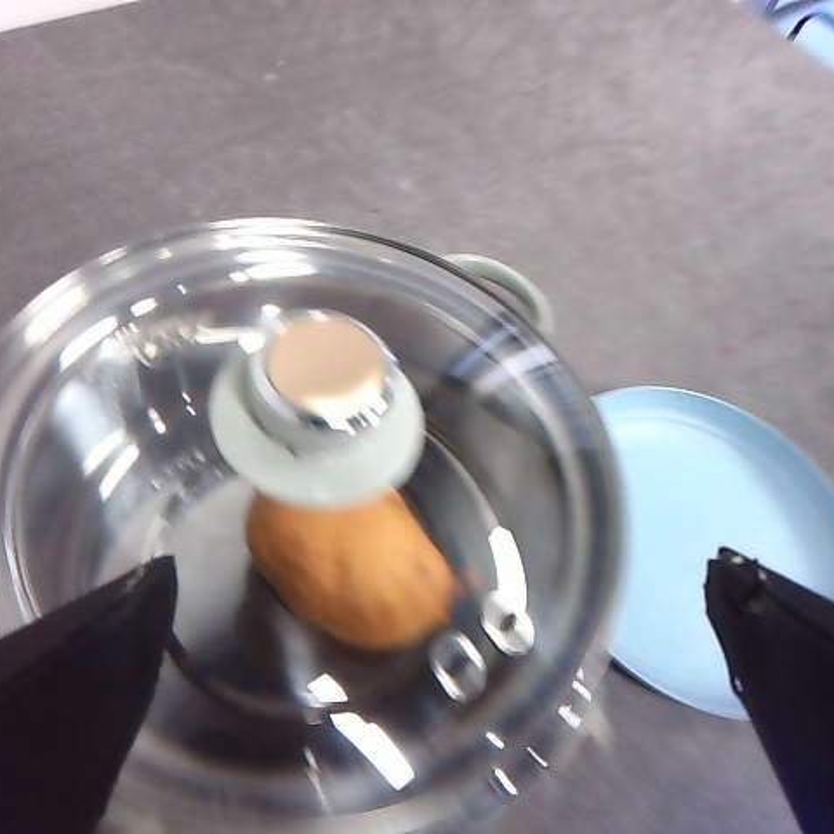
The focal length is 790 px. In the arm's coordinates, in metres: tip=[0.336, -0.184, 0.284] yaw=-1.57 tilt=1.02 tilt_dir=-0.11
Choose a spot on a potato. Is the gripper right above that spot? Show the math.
Potato: at (357, 572)
Where the gripper would land: (366, 778)
Gap right in the image: about -0.006 m
Gap up in the image: about 0.081 m
Image right, in the arm's axes = (cos(yaw), sin(yaw)) = (cos(-1.57), sin(-1.57)) = (0.001, -1.000)
Image up, in the arm's axes = (-sin(yaw), cos(yaw)) = (1.000, 0.001)
Move = gap right * image right + gap up * image up = -0.006 * (0.001, -1.000) + 0.081 * (1.000, 0.001) = (0.081, 0.006) m
Target = tip + move = (0.336, -0.184) + (0.081, 0.006) = (0.417, -0.178) m
Length of the move = sqrt(0.081^2 + 0.006^2) = 0.081 m
Lined up (within 0.02 m)? 0.081 >= 0.02, so no
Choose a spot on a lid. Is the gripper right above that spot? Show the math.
Lid: at (82, 468)
Where the gripper would land: (366, 778)
Gap right in the image: about -0.116 m
Gap up in the image: about 0.113 m
Image right, in the arm's axes = (cos(yaw), sin(yaw)) = (cos(-1.57), sin(-1.57)) = (0.001, -1.000)
Image up, in the arm's axes = (-sin(yaw), cos(yaw)) = (1.000, 0.001)
Move = gap right * image right + gap up * image up = -0.116 * (0.001, -1.000) + 0.113 * (1.000, 0.001) = (0.113, 0.116) m
Target = tip + move = (0.336, -0.184) + (0.113, 0.116) = (0.449, -0.068) m
Length of the move = sqrt(0.113^2 + 0.116^2) = 0.162 m
Lined up (within 0.02 m)? 0.162 >= 0.02, so no
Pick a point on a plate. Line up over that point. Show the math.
Plate: at (713, 476)
Where the gripper would land: (366, 778)
Gap right in the image: about 0.217 m
Gap up in the image: about 0.213 m
Image right, in the arm's axes = (cos(yaw), sin(yaw)) = (cos(-1.57), sin(-1.57)) = (0.001, -1.000)
Image up, in the arm's axes = (-sin(yaw), cos(yaw)) = (1.000, 0.001)
Move = gap right * image right + gap up * image up = 0.217 * (0.001, -1.000) + 0.213 * (1.000, 0.001) = (0.213, -0.217) m
Target = tip + move = (0.336, -0.184) + (0.213, -0.217) = (0.549, -0.401) m
Length of the move = sqrt(0.213^2 + (-0.217)^2) = 0.304 m
Lined up before the move (within 0.02 m)? 0.304 >= 0.02, so no
